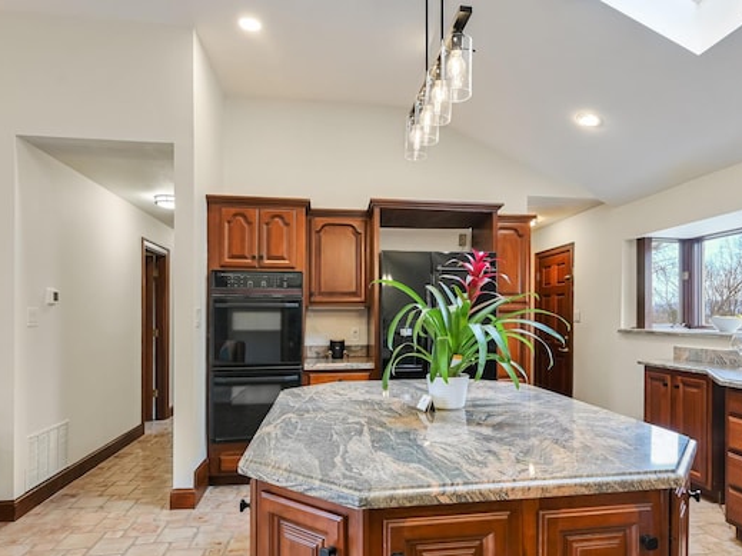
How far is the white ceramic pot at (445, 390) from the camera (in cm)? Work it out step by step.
Opposite edges: (427, 389), (468, 389)
Actual span ≈ 16.1 cm
Span in the image = 468 - 427 = 41 px
Focal length ≈ 490 px
Depth = focal length × actual span / span in the image = 490 × 16.1 / 41 = 192.4 cm
